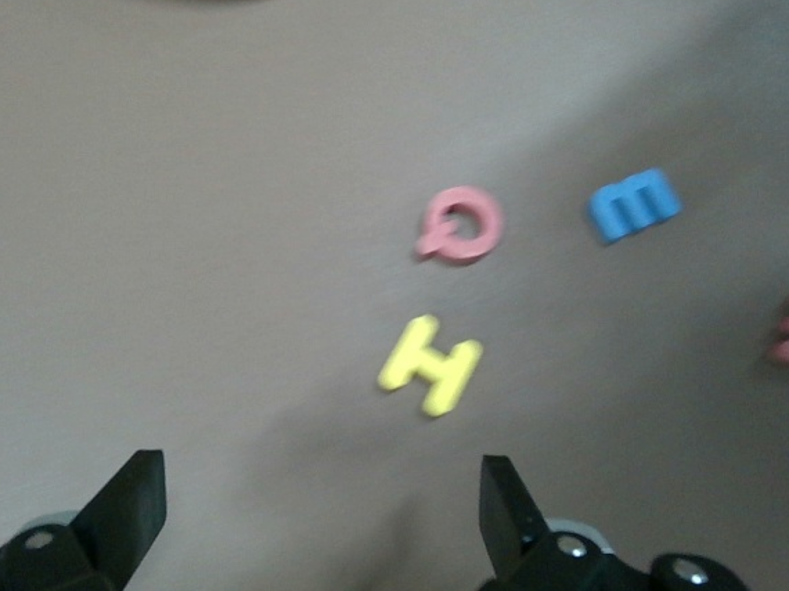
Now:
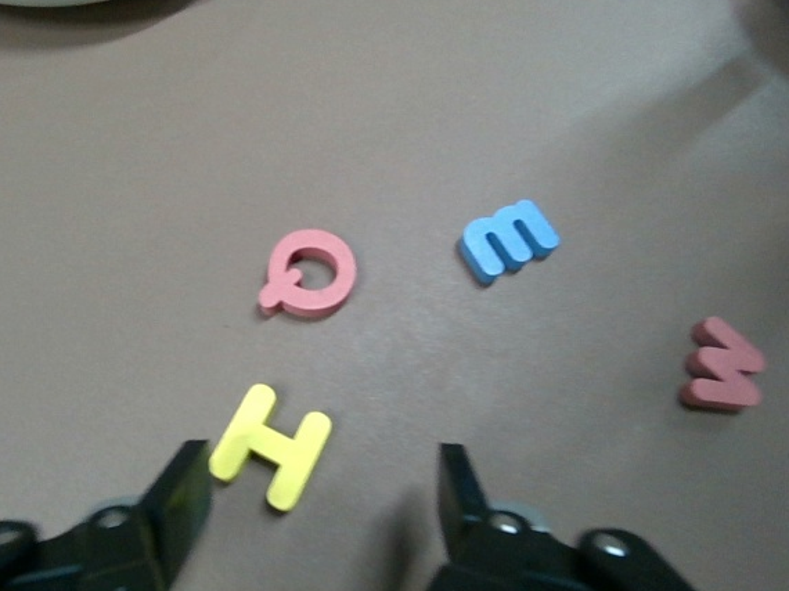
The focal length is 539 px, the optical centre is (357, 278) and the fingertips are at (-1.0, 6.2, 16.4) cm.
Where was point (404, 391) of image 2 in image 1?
[536, 329]
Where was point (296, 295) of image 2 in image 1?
[448, 245]
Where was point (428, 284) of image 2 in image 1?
[560, 240]
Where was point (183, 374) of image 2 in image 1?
[357, 303]
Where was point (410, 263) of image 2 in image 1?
[546, 220]
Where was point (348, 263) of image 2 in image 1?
[492, 219]
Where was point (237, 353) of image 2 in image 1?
[400, 289]
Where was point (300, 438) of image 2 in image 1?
[451, 360]
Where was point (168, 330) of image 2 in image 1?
[343, 266]
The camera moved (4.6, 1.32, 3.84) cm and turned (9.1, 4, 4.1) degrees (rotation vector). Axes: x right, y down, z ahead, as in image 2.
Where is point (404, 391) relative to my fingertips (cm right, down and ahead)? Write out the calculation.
In image 1: (536, 329)
Lens distortion: small
With the camera's turn undone = (536, 329) rotated by (-9.1, -4, -4.1) degrees = (505, 404)
Parallax in x = 505 - 404 = 101 px
Pixels from centre = 505 - 357 = 148 px
Depth = (focal length * move right - pixels from centre * move ahead) / parallax = (539 * 4.6 - 148 * 3.84) / 101 = (2479.4 - 568.32) / 101 = 1911.08 / 101 = 18.9 cm
Right of the camera = (x - centre x) * depth / focal length = (404 - 357) * 18.9 / 539 = 1.6 cm
Down from the camera = (y - centre y) * depth / focal length = (391 - 278) * 18.9 / 539 = 4.0 cm
From the fingertips = (right, down, depth) - fingertips = (1.6, 4.0, 18.9) - (-1.0, 6.2, 16.4) = (2.6, -2.2, 2.5) cm
Is that point where the fingertips would close? no
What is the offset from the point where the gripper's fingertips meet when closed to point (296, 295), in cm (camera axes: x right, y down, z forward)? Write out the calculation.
In image 1: (448, 245)
Lens distortion: small
With the camera's turn undone = (448, 245) rotated by (-9.1, -4, -4.1) degrees = (410, 326)
Parallax in x = 410 - 296 = 114 px
Pixels from centre = 410 - 357 = 53 px
Depth = (focal length * move right - pixels from centre * move ahead) / parallax = (539 * 4.6 - 53 * 3.84) / 114 = (2479.4 - 203.52) / 114 = 2275.88 / 114 = 20.0 cm
Right of the camera = (x - centre x) * depth / focal length = (296 - 357) * 20.0 / 539 = -2.3 cm
Down from the camera = (y - centre y) * depth / focal length = (295 - 278) * 20.0 / 539 = 0.6 cm
From the fingertips = (right, down, depth) - fingertips = (-2.3, 0.6, 20.0) - (-1.0, 6.2, 16.4) = (-1.3, -5.6, 3.6) cm
Is that point where the fingertips would close? no
